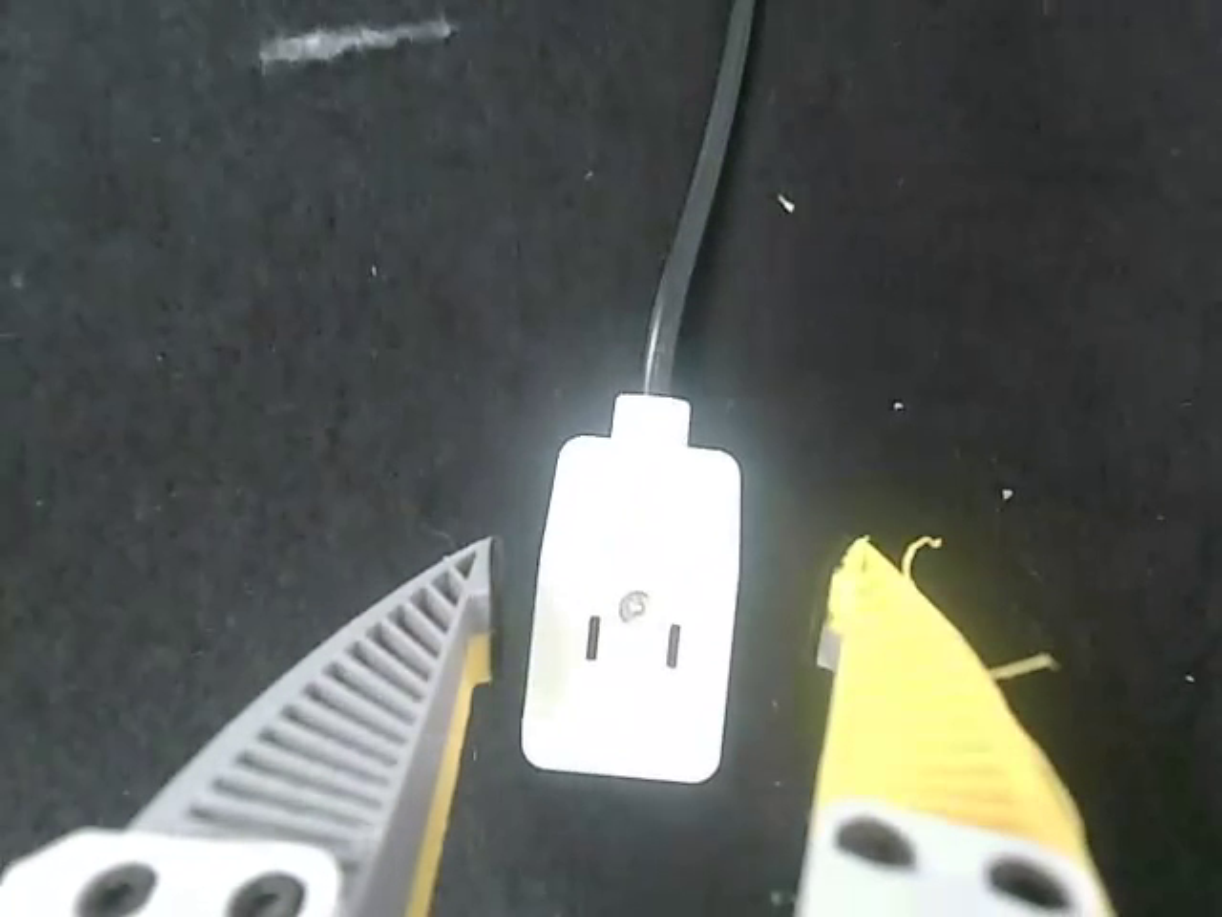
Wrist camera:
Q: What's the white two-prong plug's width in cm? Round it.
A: 3
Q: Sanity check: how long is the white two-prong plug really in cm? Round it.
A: 5
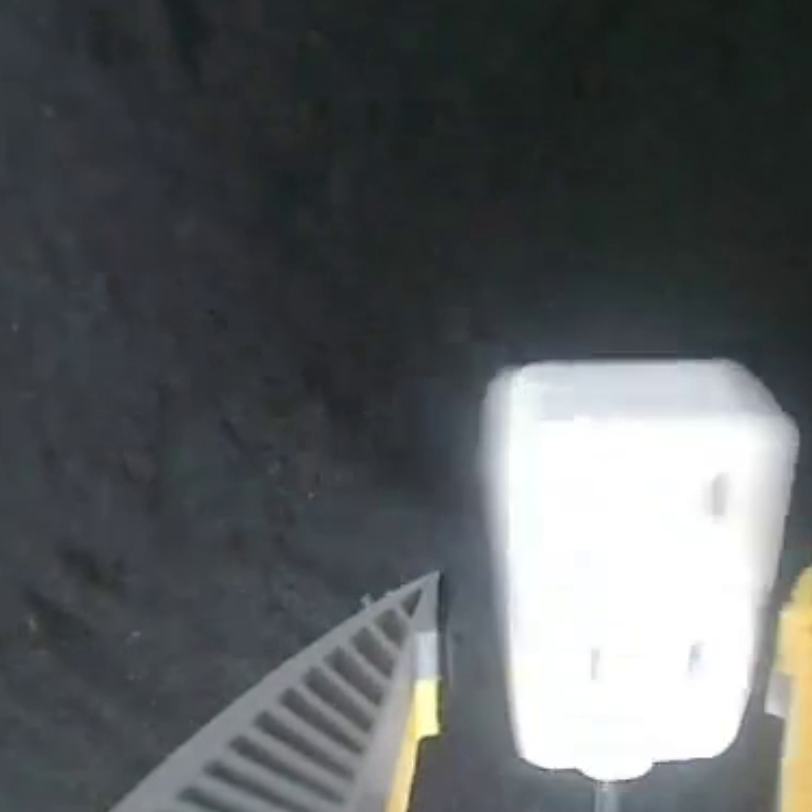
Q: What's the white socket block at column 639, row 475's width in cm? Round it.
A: 3
